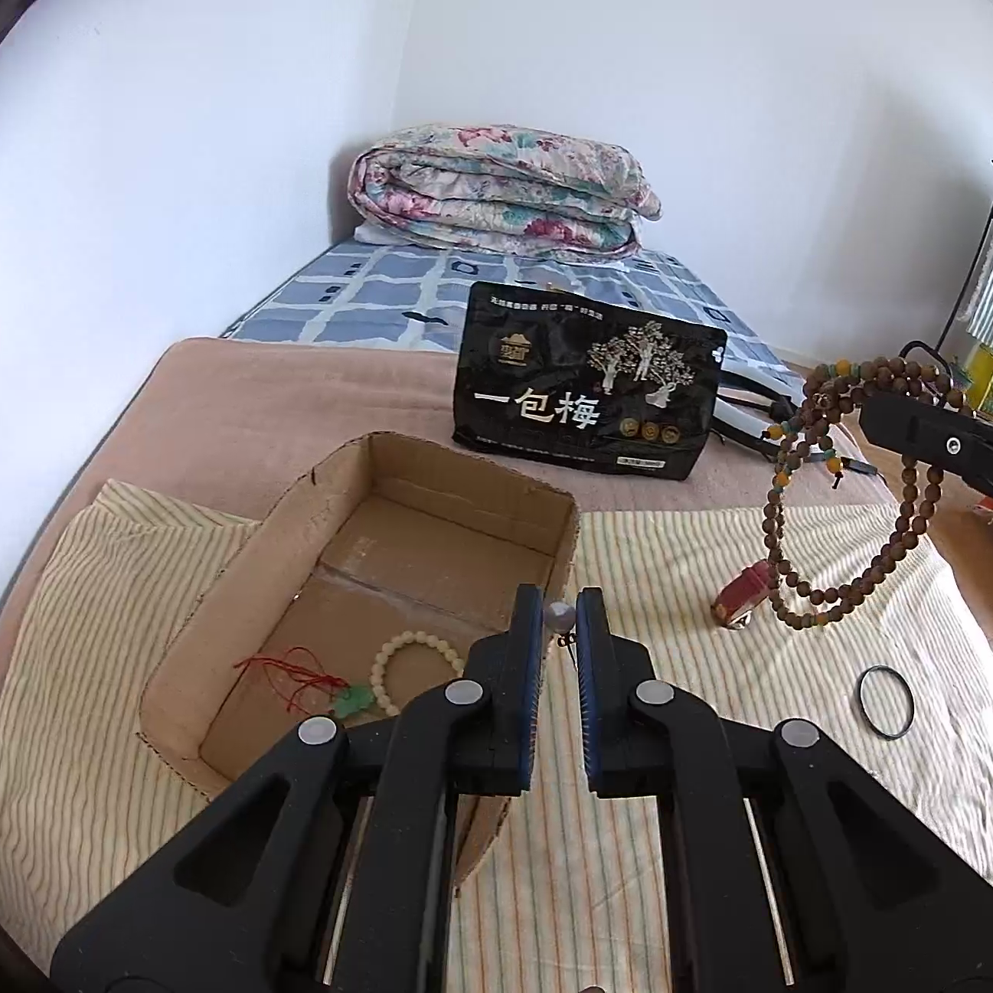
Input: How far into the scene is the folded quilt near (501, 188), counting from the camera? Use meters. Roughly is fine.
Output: 0.94 meters
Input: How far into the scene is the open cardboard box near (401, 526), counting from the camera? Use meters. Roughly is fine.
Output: 0.33 meters
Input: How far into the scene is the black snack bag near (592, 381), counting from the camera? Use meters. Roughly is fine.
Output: 0.41 meters
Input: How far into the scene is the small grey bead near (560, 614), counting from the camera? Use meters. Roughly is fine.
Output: 0.12 meters
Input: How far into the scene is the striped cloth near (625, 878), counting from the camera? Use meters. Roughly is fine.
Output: 0.18 meters
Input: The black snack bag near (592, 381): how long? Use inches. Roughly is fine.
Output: 9 inches
